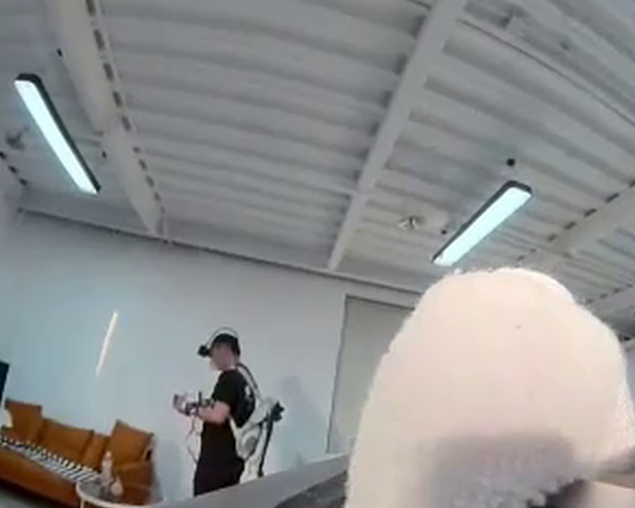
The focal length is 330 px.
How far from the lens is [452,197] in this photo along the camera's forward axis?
8.330 ft

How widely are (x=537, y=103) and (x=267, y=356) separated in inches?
127.86

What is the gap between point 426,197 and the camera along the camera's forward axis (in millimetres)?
2614

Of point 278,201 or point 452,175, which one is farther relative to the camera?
point 278,201

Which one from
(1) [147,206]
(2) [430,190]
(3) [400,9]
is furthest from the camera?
(1) [147,206]

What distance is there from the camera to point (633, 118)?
4.543 feet

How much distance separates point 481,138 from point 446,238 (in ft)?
4.316

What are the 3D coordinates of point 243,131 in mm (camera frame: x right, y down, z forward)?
(-552, -878, 2407)

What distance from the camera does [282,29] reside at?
1670 millimetres

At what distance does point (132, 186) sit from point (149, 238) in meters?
0.951

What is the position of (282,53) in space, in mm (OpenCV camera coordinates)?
(-240, -1142, 1808)

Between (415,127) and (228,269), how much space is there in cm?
254.6

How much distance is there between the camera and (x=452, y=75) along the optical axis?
5.384 feet

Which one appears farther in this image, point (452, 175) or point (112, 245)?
point (112, 245)

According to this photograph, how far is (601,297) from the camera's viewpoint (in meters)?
3.402

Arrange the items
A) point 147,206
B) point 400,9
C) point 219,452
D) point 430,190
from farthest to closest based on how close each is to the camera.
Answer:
1. point 147,206
2. point 430,190
3. point 219,452
4. point 400,9

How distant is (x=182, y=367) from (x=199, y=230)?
4.771 feet

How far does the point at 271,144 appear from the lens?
2486 mm

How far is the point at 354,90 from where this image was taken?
6.330ft

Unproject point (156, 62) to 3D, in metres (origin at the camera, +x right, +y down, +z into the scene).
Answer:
(-1.062, -1.206, 1.971)

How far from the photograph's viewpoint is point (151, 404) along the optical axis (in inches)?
121.26

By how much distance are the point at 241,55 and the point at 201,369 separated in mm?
2803

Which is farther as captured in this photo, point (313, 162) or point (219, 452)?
point (313, 162)
